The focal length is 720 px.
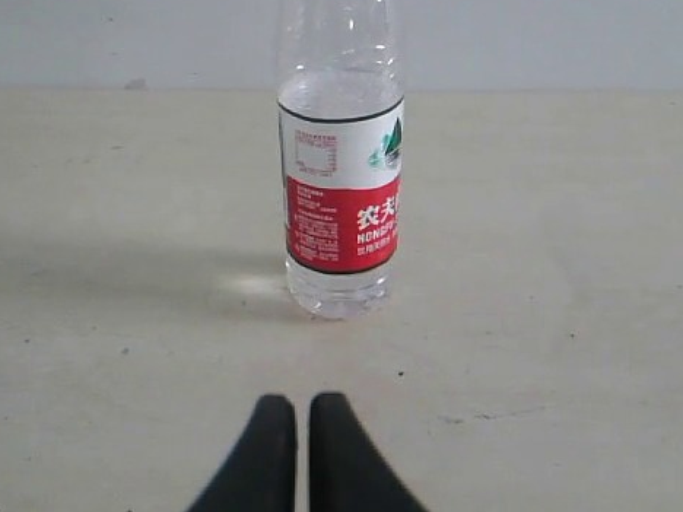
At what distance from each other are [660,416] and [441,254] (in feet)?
0.530

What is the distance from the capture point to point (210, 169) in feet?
1.837

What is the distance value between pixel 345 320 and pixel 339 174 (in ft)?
0.322

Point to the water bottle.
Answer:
(340, 180)

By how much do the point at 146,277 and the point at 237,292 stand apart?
0.198 feet

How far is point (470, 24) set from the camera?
25.26 inches

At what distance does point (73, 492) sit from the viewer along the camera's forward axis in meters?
0.319

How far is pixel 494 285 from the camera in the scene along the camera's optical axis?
17.47 inches

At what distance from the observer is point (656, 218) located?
0.507 metres

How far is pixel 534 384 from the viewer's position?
378 millimetres

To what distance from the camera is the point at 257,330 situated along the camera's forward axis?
16.04 inches

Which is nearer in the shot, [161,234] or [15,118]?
[161,234]

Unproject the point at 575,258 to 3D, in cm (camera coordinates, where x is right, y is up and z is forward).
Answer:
(14.9, -0.2, 46.7)

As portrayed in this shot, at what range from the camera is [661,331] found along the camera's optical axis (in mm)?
413

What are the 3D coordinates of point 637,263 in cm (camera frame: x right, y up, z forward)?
(18.5, -0.5, 46.4)

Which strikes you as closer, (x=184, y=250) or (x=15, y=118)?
(x=184, y=250)

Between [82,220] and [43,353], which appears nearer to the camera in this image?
[43,353]

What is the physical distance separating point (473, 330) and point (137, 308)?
19.6cm
